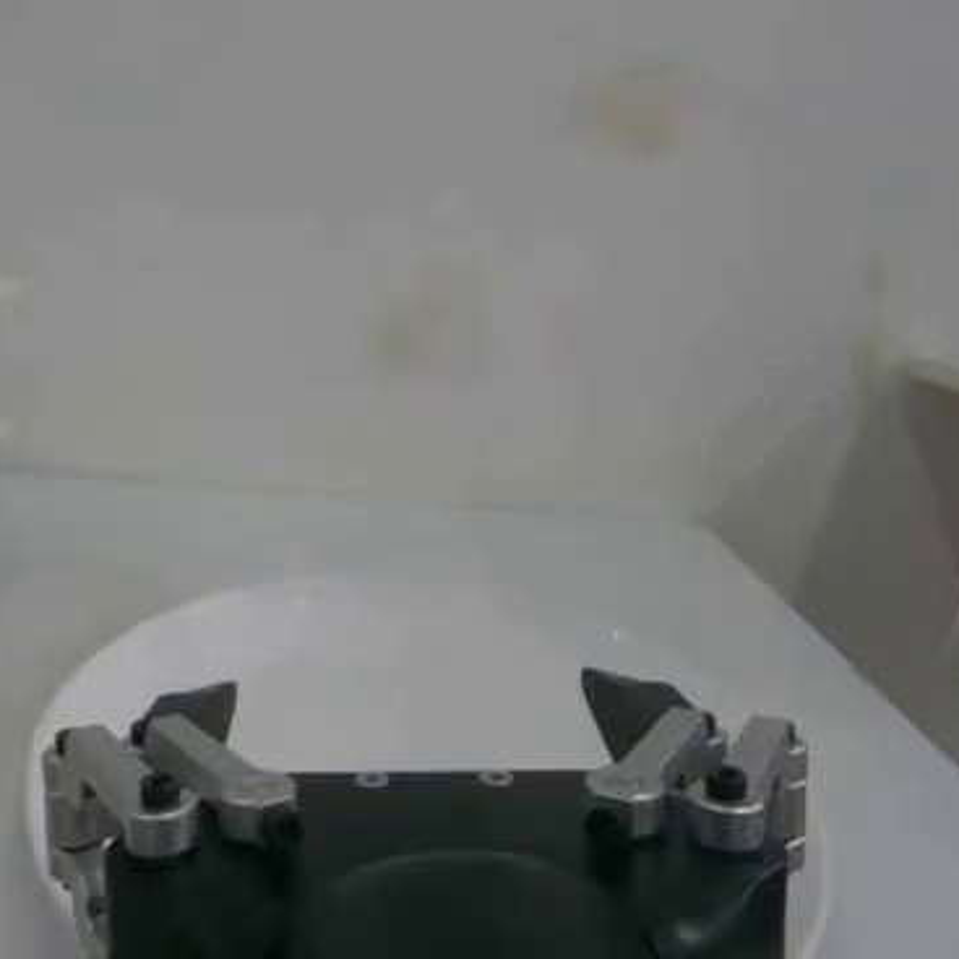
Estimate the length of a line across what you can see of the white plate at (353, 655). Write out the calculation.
True span ≈ 29.6 cm
Edges: (74, 674), (704, 674)
Span in the image = 704 − 74 = 630 px
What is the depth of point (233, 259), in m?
0.667
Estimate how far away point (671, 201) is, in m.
0.647
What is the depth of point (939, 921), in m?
0.316
